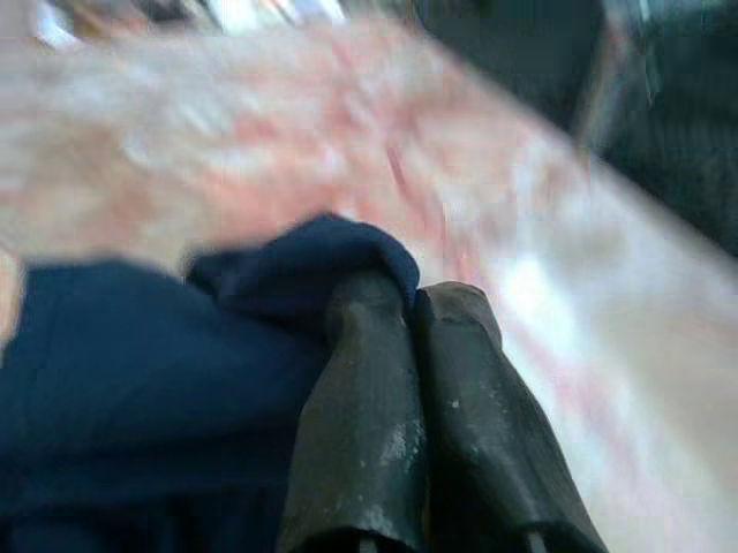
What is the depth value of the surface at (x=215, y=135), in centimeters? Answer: ~37.2 centimeters.
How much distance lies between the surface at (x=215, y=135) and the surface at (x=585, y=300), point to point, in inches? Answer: ~11.8 inches.
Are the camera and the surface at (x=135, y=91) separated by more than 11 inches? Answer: Yes.
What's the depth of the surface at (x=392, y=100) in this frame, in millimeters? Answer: ~394 millimeters.
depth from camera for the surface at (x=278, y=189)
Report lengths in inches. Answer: ~12.3 inches.
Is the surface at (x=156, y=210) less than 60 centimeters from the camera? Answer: Yes.
